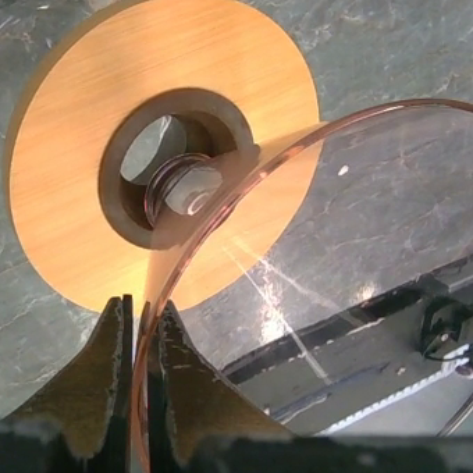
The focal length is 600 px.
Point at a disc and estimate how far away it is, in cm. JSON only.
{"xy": [177, 53], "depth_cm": 19.1}
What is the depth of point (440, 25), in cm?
43.0
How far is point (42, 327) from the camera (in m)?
0.401
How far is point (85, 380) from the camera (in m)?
0.091
